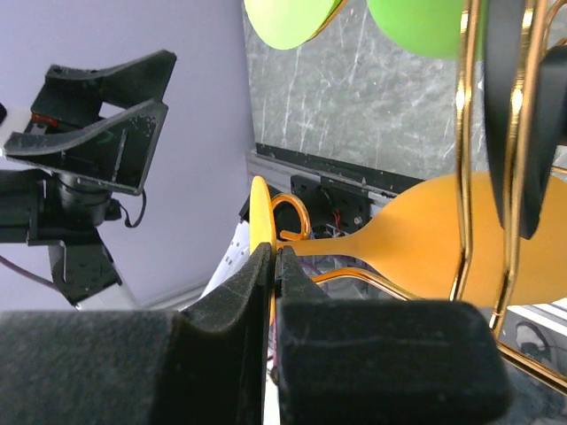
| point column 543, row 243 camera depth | 16.9 centimetres |
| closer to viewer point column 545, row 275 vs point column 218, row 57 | point column 545, row 275 |
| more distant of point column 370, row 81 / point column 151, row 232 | point column 151, row 232 |
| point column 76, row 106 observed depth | 32.1 centimetres |
